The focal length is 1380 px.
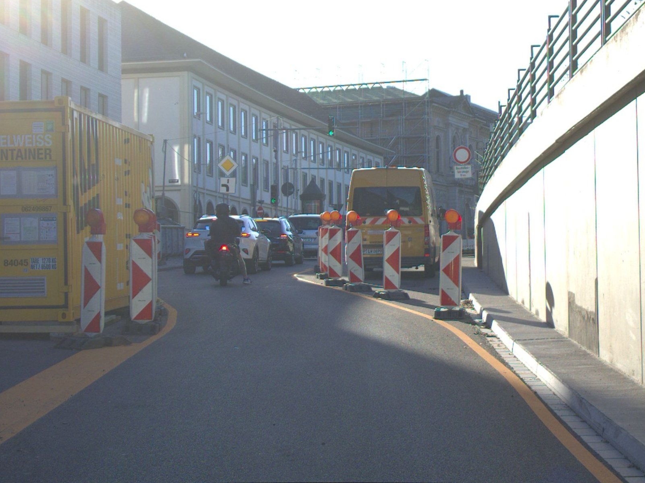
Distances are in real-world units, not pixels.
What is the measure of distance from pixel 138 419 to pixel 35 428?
2.55 ft

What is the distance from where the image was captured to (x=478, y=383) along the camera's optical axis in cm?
1238

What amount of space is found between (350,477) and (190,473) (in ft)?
3.14

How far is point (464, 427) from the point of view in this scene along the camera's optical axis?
985cm

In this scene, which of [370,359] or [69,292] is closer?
[370,359]

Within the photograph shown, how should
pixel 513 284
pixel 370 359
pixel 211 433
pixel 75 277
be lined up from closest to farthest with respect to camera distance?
pixel 211 433 → pixel 370 359 → pixel 75 277 → pixel 513 284

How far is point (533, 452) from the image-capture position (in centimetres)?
890

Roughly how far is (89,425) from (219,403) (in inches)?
57.7

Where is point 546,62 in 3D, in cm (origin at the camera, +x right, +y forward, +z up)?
(303, 1866, 241)

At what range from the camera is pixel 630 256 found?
1173 centimetres

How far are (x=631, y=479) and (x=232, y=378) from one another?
5.32 metres

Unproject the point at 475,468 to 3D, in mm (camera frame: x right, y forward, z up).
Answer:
(929, 8389, -1371)

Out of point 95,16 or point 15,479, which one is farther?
point 95,16

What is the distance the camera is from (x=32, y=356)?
14.5 metres

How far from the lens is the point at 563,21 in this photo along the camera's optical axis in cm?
1643

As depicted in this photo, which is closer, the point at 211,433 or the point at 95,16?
the point at 211,433

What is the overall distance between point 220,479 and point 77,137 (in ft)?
28.6

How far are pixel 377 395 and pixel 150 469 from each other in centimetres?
373

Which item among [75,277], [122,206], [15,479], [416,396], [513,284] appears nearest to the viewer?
[15,479]

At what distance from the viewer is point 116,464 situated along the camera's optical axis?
836 cm

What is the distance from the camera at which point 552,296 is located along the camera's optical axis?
1739cm

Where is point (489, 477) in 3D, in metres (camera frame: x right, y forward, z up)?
(0.98, 8.08, -1.37)

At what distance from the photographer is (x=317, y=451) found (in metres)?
8.91
